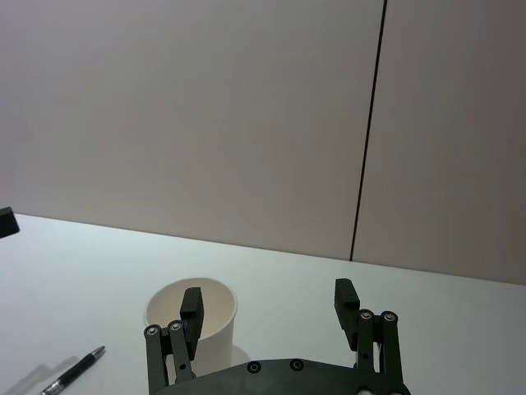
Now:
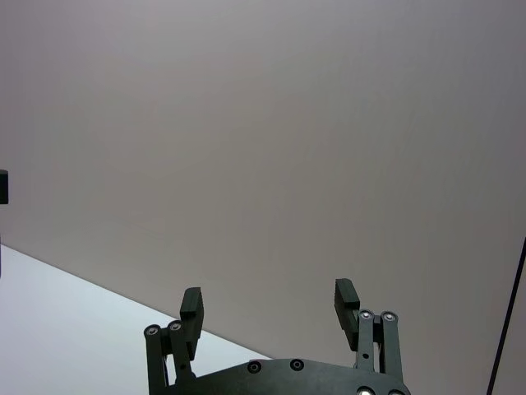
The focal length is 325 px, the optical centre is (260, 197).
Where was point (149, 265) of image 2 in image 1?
[111, 202]
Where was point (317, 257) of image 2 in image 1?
[240, 172]
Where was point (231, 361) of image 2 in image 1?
[193, 258]
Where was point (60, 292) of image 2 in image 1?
[43, 240]
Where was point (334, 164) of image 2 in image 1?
[238, 98]
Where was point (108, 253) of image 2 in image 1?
[72, 200]
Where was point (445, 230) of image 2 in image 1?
[323, 137]
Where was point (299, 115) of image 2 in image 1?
[201, 59]
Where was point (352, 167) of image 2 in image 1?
[251, 98]
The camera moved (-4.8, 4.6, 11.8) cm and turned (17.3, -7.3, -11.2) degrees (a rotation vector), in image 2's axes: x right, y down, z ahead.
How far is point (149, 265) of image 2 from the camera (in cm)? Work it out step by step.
Match in image 1: (111, 202)
Lens distortion: small
Corrected for the turn = (111, 202) rotated by (-17.3, 7.3, 11.2) degrees = (146, 275)
Shift in y = 275 - 265 = 10 px
Pixels from centre = 275 - 197 = 78 px
Depth = (focal length · move down - pixels from centre · move ahead) / shift = (325 · 4.6 - 78 · 11.8) / 10 = (1495 - 920.4) / 10 = 574.6 / 10 = 57.5 cm
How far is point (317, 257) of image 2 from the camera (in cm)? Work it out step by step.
Match in image 1: (240, 172)
Lens distortion: small
Corrected for the turn = (240, 172) rotated by (-17.3, 7.3, 11.2) degrees = (277, 272)
Shift in x = 277 - 317 = -40 px
Pixels from centre = 277 - 260 = 17 px
Depth = (focal length · move right - pixels from centre · move ahead) / shift = (325 · (-4.8) - 17 · 11.8) / (-40) = (-1560 - 200.6) / (-40) = -1760.6 / (-40) = 44.0 cm
